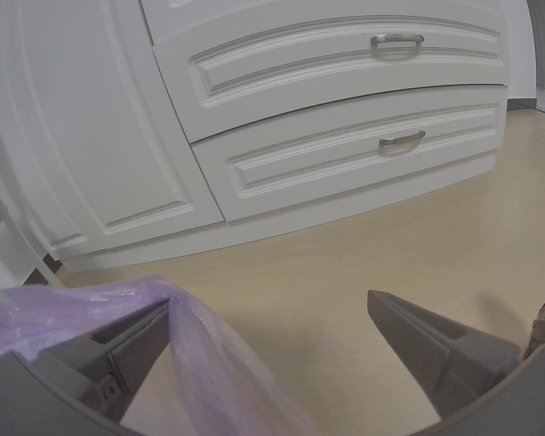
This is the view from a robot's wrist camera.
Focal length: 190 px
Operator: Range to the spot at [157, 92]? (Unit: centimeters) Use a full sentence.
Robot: The spot at [157, 92] appears at a camera distance of 25.8 cm.
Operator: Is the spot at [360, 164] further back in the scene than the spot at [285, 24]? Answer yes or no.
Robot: yes
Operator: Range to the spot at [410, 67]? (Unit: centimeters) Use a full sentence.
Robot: Relative to the camera, the spot at [410, 67] sits at a depth of 23.6 cm.
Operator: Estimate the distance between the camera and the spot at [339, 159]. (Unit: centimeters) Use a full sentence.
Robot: The camera sees the spot at [339, 159] at a depth of 35.0 cm.
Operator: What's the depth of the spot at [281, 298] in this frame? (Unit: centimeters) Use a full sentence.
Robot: The z-distance from the camera to the spot at [281, 298] is 33.4 cm.
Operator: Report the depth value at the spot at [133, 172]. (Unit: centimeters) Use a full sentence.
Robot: The camera sees the spot at [133, 172] at a depth of 34.2 cm.
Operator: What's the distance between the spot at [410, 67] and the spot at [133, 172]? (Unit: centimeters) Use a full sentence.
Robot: From the spot at [410, 67] to the spot at [133, 172] it is 57.1 cm.
